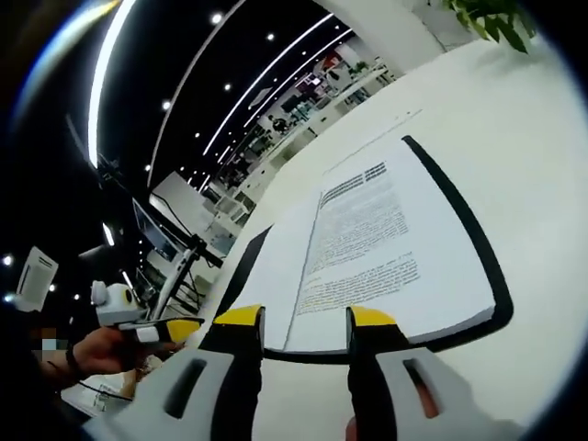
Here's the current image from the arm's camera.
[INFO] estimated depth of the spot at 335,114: 197cm.
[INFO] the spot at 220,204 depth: 322cm.
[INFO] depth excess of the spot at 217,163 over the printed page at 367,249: 489cm.
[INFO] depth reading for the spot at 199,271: 188cm.
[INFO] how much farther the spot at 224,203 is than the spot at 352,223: 298cm.
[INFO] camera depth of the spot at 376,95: 72cm.
